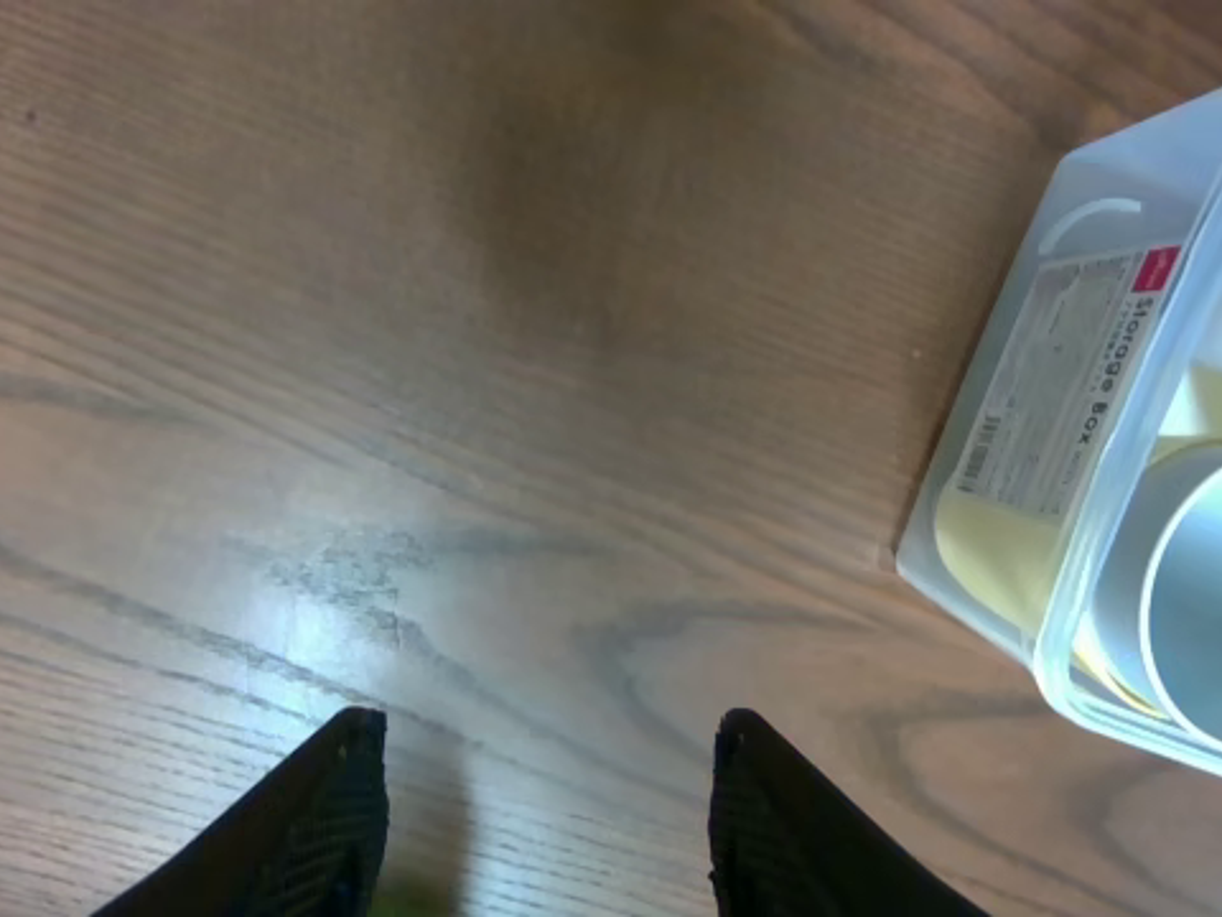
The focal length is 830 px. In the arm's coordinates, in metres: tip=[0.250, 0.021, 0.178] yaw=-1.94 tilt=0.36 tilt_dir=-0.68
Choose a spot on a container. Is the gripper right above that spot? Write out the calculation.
Container: pixel (1182, 189)
Where the gripper would land: (467, 497)
Gap right in the image: about 0.171 m
Gap up in the image: about 0.090 m
Image right, in the arm's axes = (cos(yaw), sin(yaw)) = (cos(-1.94), sin(-1.94)) = (-0.361, -0.933)
Image up, in the arm's axes = (-sin(yaw), cos(yaw)) = (0.933, -0.361)
Move = gap right * image right + gap up * image up = 0.171 * (-0.361, -0.933) + 0.090 * (0.933, -0.361) = (0.022, -0.192) m
Goal = tip + move = (0.250, 0.021) + (0.022, -0.192) = (0.272, -0.171) m
Length of the move = sqrt(0.022^2 + (-0.192)^2) = 0.193 m
Lined up (within 0.02 m)? 0.193 >= 0.02, so no
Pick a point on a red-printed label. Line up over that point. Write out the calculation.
Red-printed label: pixel (1159, 258)
Where the gripper would land: (467, 497)
Gap right in the image: about 0.162 m
Gap up in the image: about 0.072 m
Image right, in the arm's axes = (cos(yaw), sin(yaw)) = (cos(-1.94), sin(-1.94)) = (-0.361, -0.933)
Image up, in the arm's axes = (-sin(yaw), cos(yaw)) = (0.933, -0.361)
Move = gap right * image right + gap up * image up = 0.162 * (-0.361, -0.933) + 0.072 * (0.933, -0.361) = (0.009, -0.177) m
Goal = tip + move = (0.250, 0.021) + (0.009, -0.177) = (0.259, -0.156) m
Length of the move = sqrt(0.009^2 + (-0.177)^2) = 0.177 m
Already lined up (within 0.02 m)? 0.177 >= 0.02, so no
